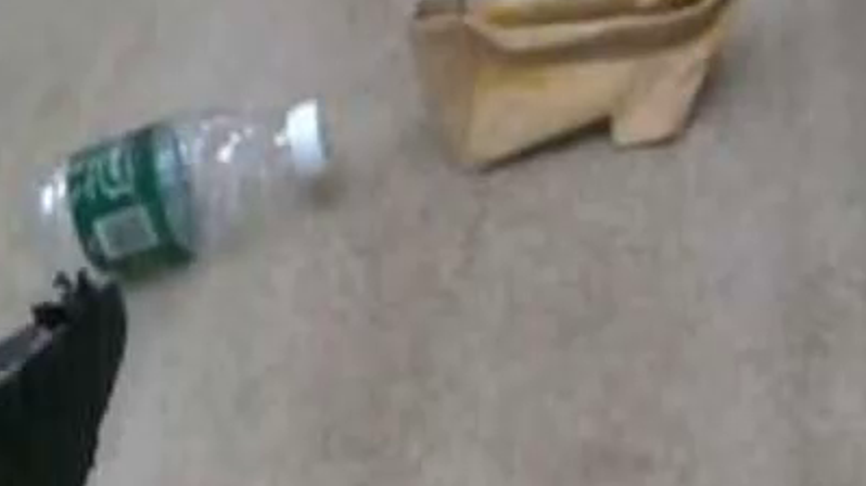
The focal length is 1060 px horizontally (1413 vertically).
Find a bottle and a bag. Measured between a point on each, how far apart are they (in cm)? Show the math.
Bottle: at (176, 187), depth: about 61.6 cm
Bag: at (578, 59), depth: about 59.4 cm
Difference in the image plane: about 23.7 cm
Depth difference = 61.6 - 59.4 = 2.2 cm
Straight-line distance = sqrt(difference in the image plane^2 + depth difference^2) = sqrt(23.7^2 + 2.2^2) = 23.8 cm
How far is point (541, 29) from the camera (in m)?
0.59
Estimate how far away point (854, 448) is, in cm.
45.0
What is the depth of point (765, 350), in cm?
49.1
